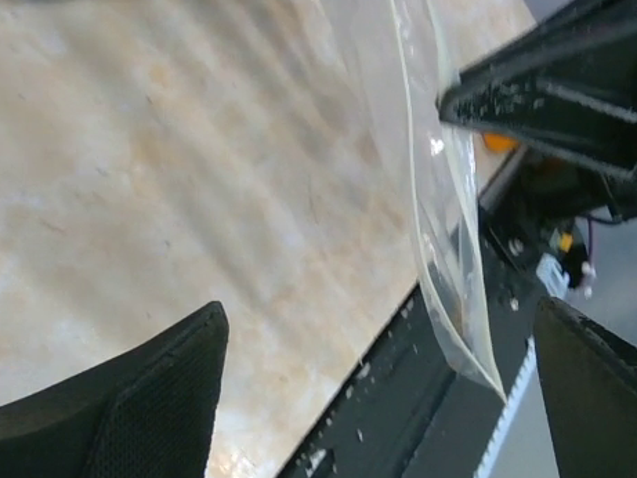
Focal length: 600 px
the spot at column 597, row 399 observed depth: 4 in
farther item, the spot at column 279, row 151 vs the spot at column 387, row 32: the spot at column 279, row 151
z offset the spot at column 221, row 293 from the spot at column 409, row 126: 4 in
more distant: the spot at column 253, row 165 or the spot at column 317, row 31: the spot at column 317, row 31
